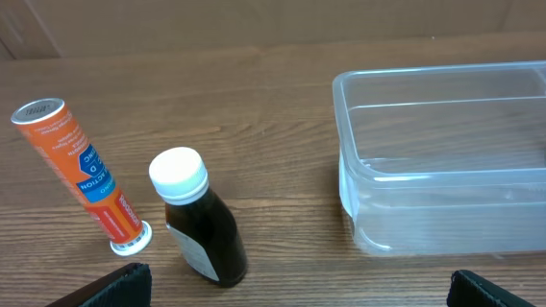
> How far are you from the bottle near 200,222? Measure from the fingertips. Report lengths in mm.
112mm from the fingertips.
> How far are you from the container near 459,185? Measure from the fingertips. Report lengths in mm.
133mm from the fingertips.
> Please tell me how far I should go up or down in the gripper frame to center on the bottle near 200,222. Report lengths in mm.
You'd move 39mm down.
